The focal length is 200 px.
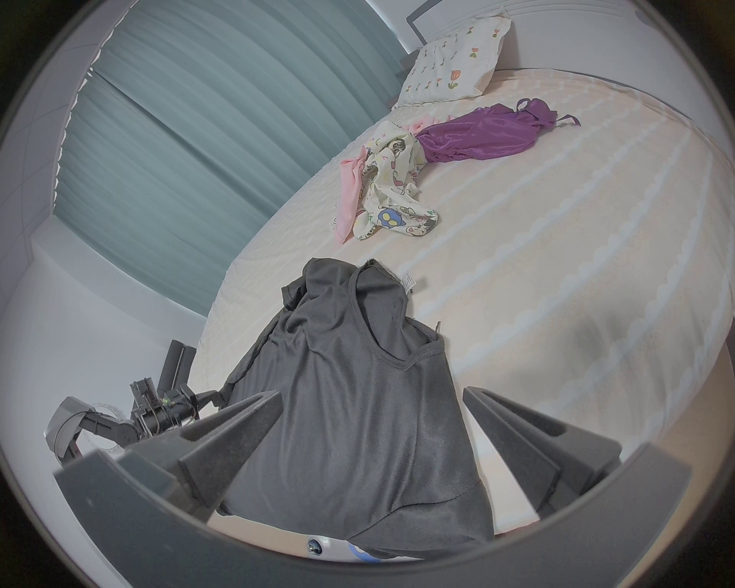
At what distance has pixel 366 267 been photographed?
0.301m

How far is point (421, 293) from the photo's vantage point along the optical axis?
0.802ft

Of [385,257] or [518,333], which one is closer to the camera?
[518,333]

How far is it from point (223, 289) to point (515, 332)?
1.454m

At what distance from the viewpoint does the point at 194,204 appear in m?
1.246

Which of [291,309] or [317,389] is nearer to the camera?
[317,389]

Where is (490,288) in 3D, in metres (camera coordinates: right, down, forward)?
(0.133, -0.007, 0.192)

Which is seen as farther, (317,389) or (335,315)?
(335,315)

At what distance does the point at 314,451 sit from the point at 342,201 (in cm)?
42.2

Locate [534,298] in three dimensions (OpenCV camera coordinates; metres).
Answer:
(0.163, 0.004, 0.158)

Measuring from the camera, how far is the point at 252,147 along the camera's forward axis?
1.105 m

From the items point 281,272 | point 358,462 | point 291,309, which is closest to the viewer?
point 358,462

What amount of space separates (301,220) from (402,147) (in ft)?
1.671

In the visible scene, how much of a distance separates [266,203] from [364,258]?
1.526 metres

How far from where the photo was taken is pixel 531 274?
0.555ft

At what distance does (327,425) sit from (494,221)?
343 millimetres

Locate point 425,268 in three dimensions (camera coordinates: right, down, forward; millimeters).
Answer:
(79, -35, 259)

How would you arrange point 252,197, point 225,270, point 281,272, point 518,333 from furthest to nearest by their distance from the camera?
point 225,270 → point 252,197 → point 281,272 → point 518,333

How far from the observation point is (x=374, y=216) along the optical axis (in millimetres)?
330

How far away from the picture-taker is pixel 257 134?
1.050m

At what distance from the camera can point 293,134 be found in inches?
43.90

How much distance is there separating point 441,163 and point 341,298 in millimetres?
351

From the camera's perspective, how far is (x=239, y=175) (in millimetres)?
1218
